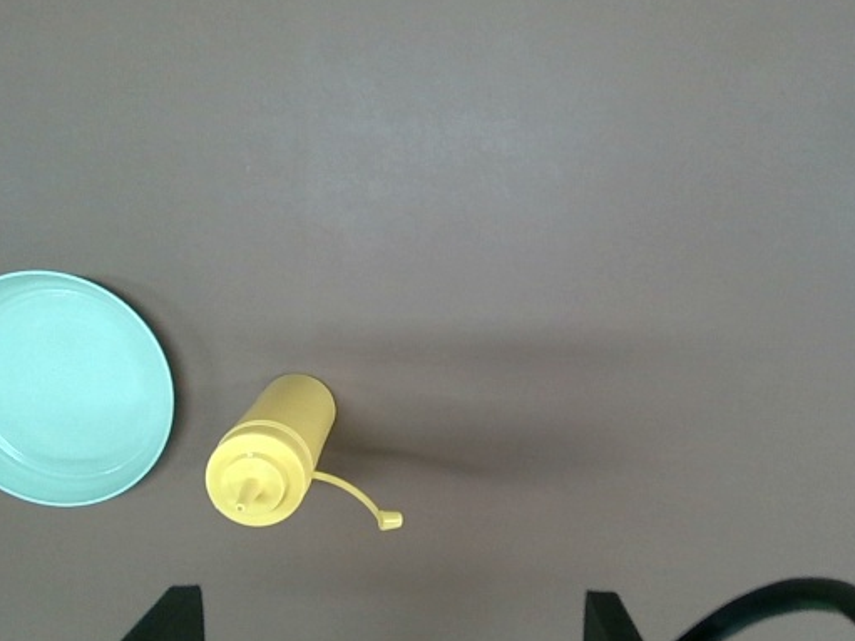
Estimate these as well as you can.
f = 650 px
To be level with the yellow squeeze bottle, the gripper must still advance 225 mm.
